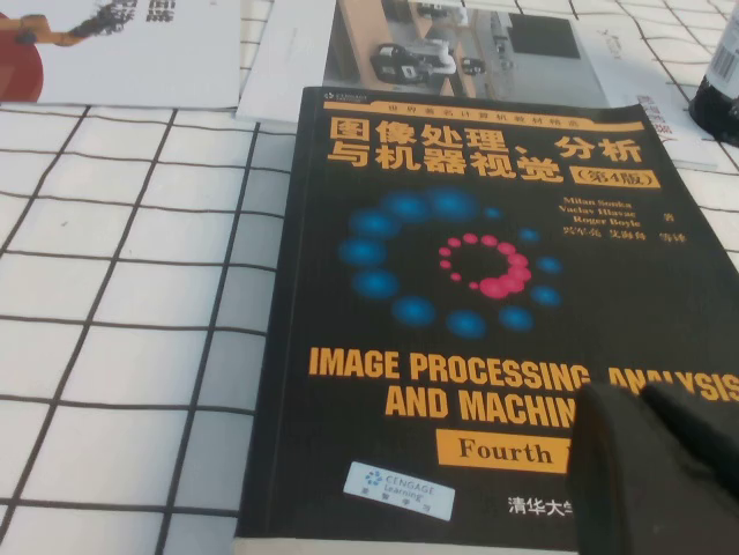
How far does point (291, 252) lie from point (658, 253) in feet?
0.50

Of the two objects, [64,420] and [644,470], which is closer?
[644,470]

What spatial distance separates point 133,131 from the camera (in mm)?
405

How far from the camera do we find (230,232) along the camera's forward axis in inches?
13.46

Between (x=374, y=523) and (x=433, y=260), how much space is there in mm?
118

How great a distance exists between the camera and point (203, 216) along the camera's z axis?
350mm

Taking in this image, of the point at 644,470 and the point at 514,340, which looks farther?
the point at 514,340

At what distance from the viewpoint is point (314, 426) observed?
0.21 metres

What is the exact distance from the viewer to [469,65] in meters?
0.51

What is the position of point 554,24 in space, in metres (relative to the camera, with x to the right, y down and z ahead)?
(0.152, -0.215, 0.587)

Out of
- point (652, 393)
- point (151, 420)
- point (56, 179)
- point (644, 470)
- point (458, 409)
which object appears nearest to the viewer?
point (644, 470)

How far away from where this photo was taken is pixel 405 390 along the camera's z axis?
0.23m

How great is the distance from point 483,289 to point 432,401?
0.201 ft

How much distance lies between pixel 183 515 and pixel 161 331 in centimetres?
8.5

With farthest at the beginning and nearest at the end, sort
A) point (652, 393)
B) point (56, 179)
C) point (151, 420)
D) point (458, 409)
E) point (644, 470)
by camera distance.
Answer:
point (56, 179)
point (151, 420)
point (458, 409)
point (652, 393)
point (644, 470)

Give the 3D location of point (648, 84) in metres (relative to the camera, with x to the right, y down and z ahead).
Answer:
(0.200, -0.144, 0.513)

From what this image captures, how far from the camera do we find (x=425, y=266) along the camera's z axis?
27.7 centimetres

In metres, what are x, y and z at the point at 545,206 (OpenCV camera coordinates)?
(0.078, -0.035, 0.316)

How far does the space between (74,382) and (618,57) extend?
1.522 ft

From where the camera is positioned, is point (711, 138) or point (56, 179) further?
point (711, 138)

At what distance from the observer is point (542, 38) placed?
56.2cm

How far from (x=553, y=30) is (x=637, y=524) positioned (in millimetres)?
573

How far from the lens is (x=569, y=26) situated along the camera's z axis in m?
0.59
